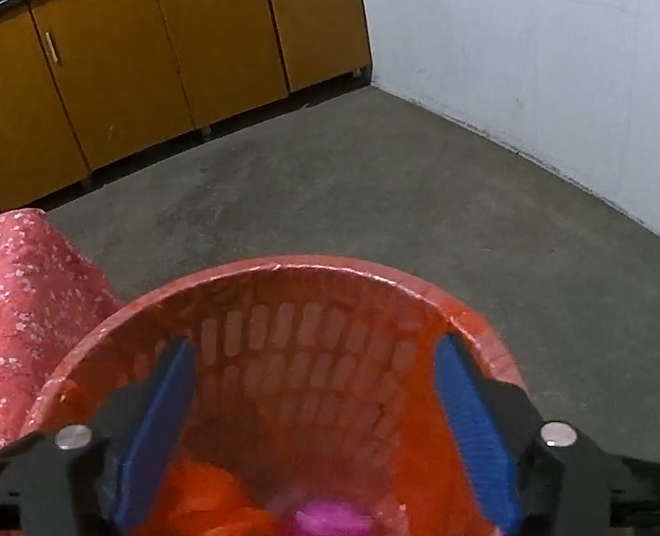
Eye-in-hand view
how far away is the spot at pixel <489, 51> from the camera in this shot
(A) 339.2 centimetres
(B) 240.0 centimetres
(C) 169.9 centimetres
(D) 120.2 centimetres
D
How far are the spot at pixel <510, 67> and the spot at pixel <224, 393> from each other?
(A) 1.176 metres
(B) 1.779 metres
A
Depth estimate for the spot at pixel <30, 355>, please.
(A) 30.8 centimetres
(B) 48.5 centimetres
A
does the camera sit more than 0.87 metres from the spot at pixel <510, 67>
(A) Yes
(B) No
A
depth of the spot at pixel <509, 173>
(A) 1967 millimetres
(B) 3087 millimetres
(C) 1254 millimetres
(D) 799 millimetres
C
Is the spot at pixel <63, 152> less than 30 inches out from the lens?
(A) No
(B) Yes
A
